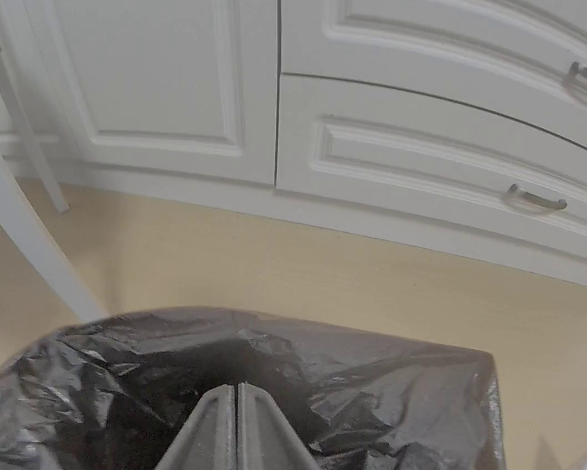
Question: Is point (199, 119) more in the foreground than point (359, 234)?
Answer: yes

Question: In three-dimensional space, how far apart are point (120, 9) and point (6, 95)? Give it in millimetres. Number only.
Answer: 252

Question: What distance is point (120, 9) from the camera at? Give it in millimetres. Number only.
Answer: 271

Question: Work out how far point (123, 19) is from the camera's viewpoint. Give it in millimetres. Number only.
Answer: 282

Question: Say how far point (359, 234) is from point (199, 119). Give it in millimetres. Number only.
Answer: 330

